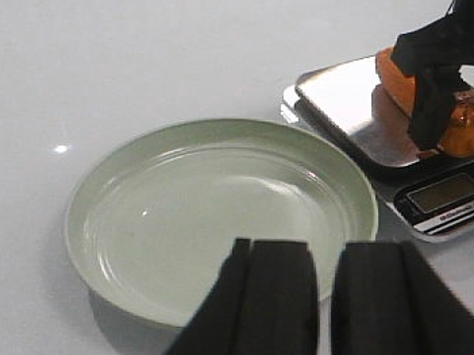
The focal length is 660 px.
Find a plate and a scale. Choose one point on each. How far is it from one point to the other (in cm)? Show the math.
Plate: at (158, 215), depth ≈ 44.6 cm
Scale: at (443, 195), depth ≈ 46.0 cm
Gap in the image plane ≈ 19.5 cm
Depth gap = 46.0 − 44.6 = 1.4 cm
Distance = √(gap in the image plane² + depth gap²) = √(19.5² + 1.4²) = 19.6 cm
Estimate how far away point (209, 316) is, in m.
0.089
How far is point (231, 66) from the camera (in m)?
0.632
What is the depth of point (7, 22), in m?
0.676
